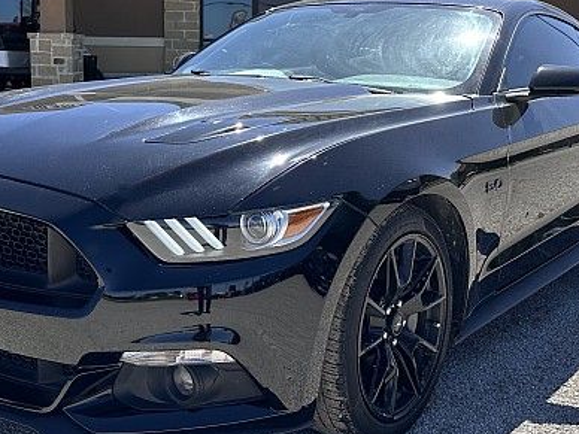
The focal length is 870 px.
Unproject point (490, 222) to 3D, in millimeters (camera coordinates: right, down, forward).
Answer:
(760, 20, 3342)

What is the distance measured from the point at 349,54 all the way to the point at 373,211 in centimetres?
141

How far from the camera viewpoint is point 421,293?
300 cm

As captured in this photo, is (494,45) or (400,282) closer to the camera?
(400,282)

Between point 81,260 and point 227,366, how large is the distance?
19.7 inches

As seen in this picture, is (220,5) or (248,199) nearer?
(248,199)

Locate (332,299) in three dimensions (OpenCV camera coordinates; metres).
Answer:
(0.12, 0.23, 2.56)

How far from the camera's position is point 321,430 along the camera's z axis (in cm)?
275

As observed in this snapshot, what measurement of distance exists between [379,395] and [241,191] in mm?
889

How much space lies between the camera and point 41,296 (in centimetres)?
244

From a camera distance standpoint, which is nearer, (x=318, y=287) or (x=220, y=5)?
(x=318, y=287)

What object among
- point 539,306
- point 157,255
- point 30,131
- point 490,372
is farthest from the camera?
point 539,306

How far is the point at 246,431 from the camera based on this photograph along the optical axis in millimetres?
2479

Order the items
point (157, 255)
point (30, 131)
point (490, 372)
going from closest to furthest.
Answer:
point (157, 255) < point (30, 131) < point (490, 372)

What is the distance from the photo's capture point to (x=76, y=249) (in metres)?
2.37

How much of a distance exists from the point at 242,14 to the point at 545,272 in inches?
534

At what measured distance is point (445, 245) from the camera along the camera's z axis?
307cm

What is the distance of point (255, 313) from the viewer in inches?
95.0

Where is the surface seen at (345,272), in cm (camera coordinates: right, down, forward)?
(16, 16, 259)

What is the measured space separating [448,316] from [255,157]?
1033 millimetres

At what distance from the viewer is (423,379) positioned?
308 centimetres

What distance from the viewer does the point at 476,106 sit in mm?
3390

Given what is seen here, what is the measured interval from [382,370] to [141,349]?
0.86 m
